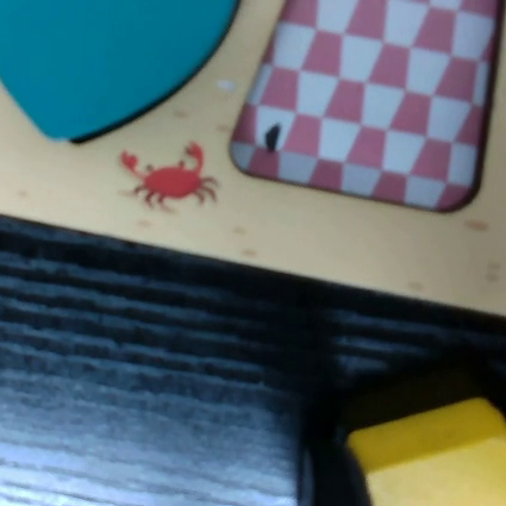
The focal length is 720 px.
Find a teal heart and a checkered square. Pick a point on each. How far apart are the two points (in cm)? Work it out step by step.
Teal heart: at (85, 66), depth ≈ 8.9 cm
Checkered square: at (370, 88), depth ≈ 9.6 cm
Difference across the image ≈ 3.7 cm
Depth difference = 9.6 − 8.9 = 0.7 cm
Straight-line distance = √(difference across the image² + depth difference²) = √(3.7² + 0.7²) = 3.8 cm
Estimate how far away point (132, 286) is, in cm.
11.2
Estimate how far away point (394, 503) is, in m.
0.10
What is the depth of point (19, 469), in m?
0.12
